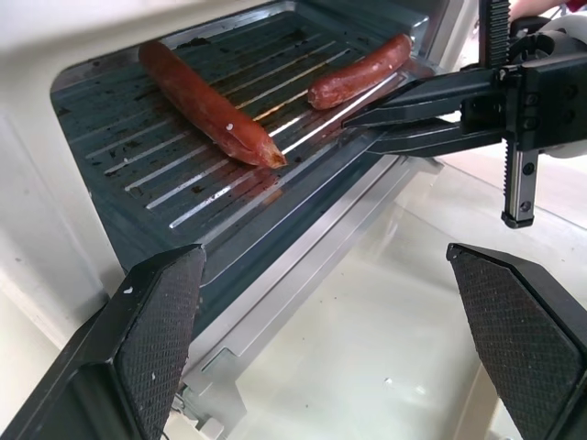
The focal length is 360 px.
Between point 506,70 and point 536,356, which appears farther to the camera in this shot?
point 506,70

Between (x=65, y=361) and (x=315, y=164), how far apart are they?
133 mm

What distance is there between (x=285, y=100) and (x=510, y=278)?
15.8 cm

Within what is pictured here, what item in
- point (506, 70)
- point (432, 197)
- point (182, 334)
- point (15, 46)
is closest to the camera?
point (15, 46)

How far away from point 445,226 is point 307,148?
157 millimetres

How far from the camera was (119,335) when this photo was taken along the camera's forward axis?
0.198 feet

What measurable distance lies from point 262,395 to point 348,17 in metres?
0.25

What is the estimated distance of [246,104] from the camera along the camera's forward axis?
0.645 feet

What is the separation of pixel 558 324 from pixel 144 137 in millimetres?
174

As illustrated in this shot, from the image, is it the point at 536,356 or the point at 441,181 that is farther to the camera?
the point at 441,181

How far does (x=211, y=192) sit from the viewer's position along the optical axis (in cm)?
15.5

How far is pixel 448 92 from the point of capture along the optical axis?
6.23 inches

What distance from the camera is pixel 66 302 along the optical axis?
0.07 m

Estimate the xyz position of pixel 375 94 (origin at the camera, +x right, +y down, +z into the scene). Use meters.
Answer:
(0.047, -0.073, 0.208)

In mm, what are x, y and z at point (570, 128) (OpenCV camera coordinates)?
(114, -38, 147)

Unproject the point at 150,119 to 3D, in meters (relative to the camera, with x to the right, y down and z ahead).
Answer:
(-0.073, -0.052, 0.183)

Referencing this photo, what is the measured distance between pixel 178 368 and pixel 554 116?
167 mm

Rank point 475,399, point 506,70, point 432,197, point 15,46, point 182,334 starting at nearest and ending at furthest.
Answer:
point 15,46, point 182,334, point 506,70, point 475,399, point 432,197

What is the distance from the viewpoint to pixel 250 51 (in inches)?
9.19

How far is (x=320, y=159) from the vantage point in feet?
0.57

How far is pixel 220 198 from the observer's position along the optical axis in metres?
0.15

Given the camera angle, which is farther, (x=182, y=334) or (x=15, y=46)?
(x=182, y=334)

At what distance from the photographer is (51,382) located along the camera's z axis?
55 millimetres
